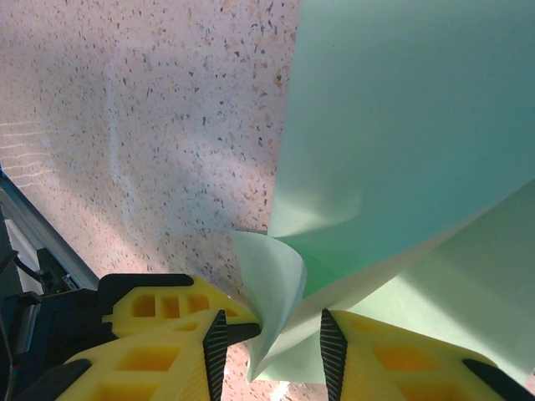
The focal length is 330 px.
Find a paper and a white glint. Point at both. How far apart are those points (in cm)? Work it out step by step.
Paper: at (410, 133), depth ≈ 9.3 cm
White glint: at (279, 388), depth ≈ 16.7 cm
Difference in the image plane ≈ 12.0 cm
Depth difference = 16.7 − 9.3 = 7.4 cm
Straight-line distance = √(difference in the image plane² + depth difference²) = √(12.0² + 7.4²) = 14.1 cm
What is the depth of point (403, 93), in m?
0.09
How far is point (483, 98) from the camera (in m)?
0.08
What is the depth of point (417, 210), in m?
0.10
